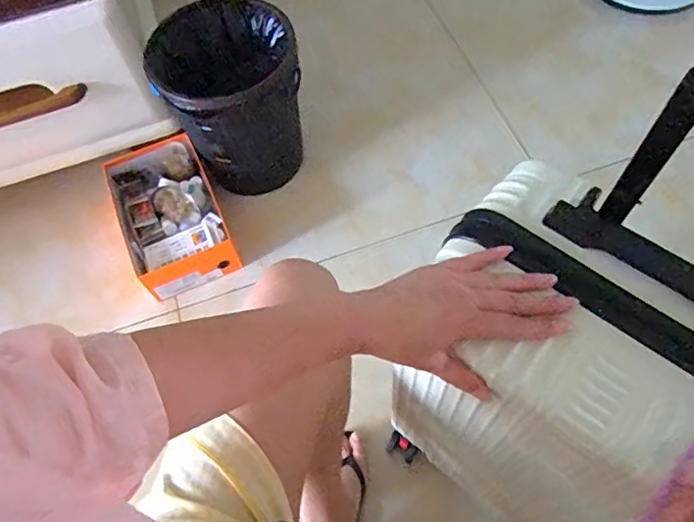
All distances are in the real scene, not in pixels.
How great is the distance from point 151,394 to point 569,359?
0.310 metres

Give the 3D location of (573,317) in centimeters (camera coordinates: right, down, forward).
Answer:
(18.2, 4.5, 43.7)

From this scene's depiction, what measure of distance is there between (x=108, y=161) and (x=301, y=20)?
68.1 cm

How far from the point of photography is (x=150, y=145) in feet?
3.562

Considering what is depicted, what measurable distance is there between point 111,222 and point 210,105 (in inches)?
13.64

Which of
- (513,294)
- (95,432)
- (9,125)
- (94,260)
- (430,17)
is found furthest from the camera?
(430,17)

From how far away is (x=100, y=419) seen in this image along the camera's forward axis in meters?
0.315

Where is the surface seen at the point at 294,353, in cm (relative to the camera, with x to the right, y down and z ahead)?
(-3.9, 6.9, 40.7)

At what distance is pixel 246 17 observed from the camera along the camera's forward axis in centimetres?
97.1

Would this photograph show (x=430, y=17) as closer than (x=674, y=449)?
No

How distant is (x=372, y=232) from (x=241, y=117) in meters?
0.338

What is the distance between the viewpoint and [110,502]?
31.1 centimetres

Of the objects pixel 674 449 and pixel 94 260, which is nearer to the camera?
pixel 674 449

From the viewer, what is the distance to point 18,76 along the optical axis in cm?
88.1

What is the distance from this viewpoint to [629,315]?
0.459m

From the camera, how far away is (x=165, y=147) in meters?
1.088

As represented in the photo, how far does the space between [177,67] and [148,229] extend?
30.3 centimetres

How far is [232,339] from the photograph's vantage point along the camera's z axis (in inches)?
15.72

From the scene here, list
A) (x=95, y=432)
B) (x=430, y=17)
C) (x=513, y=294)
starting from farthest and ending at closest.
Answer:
(x=430, y=17) → (x=513, y=294) → (x=95, y=432)

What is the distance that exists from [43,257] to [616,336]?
105.9cm

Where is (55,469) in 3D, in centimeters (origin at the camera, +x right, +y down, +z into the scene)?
(-14.8, 10.6, 27.7)

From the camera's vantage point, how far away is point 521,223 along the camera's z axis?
1.587 ft

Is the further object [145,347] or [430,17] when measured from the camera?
[430,17]
